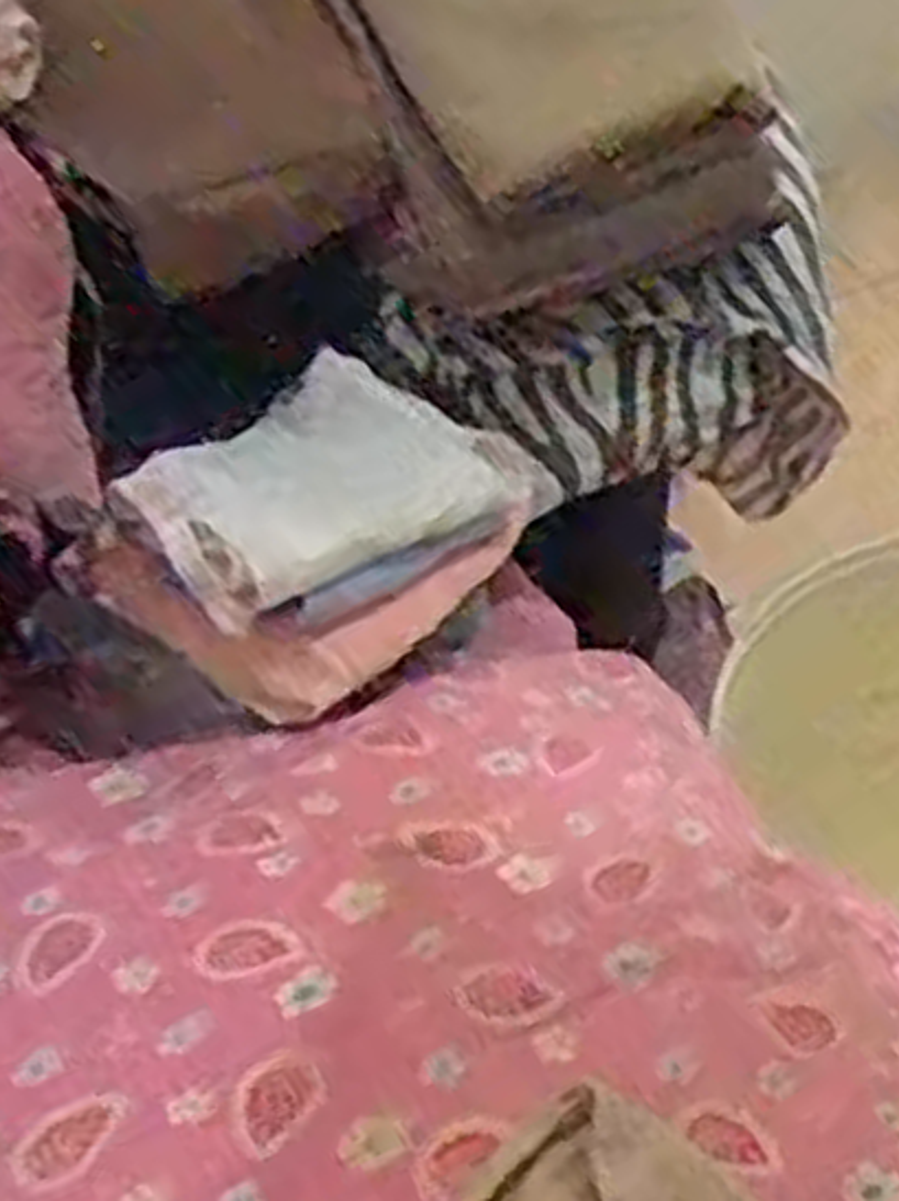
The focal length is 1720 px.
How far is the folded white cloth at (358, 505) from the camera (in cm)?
65.9
